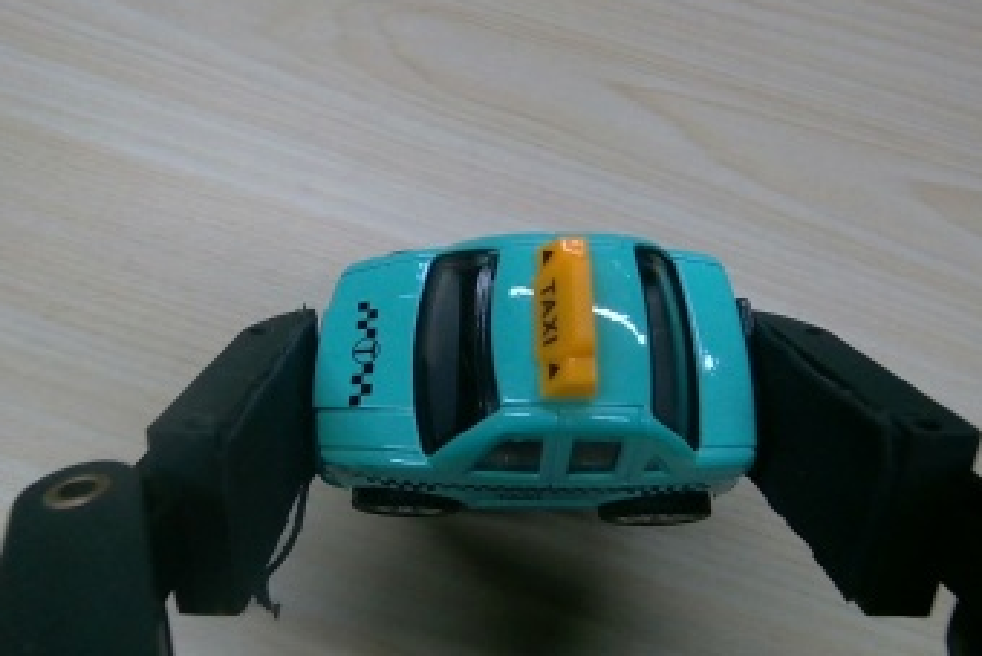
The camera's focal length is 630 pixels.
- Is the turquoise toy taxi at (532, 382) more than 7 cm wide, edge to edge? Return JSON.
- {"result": false}
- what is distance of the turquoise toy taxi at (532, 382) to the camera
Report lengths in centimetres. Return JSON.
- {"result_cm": 7.0}
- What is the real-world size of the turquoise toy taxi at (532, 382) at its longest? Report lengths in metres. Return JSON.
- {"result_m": 0.055}
